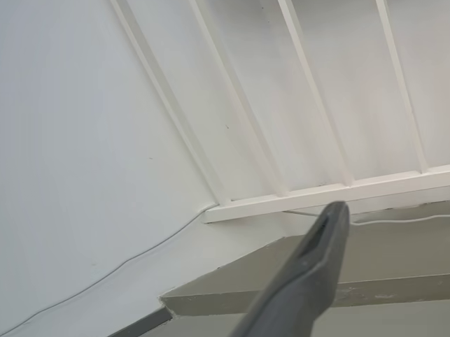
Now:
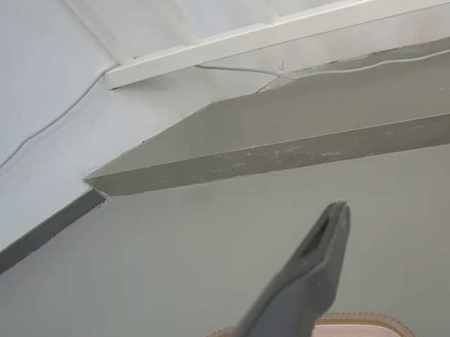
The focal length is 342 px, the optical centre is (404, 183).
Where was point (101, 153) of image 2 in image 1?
[181, 275]
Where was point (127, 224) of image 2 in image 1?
out of view
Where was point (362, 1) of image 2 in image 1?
[423, 174]
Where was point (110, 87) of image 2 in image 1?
[206, 222]
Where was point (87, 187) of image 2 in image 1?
[160, 304]
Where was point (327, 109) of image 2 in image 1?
[383, 255]
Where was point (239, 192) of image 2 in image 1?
hidden
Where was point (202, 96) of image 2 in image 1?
[275, 232]
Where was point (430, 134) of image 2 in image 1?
out of view
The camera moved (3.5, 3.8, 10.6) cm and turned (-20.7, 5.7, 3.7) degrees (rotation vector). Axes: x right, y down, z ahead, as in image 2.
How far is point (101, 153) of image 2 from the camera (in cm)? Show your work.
In image 1: (181, 275)
Lens distortion: too large to triangulate
Depth by eye ≈ 84.3 cm
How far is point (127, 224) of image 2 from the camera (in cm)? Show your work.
In image 1: out of view, so can't triangulate
Depth by eye ≈ 79.4 cm
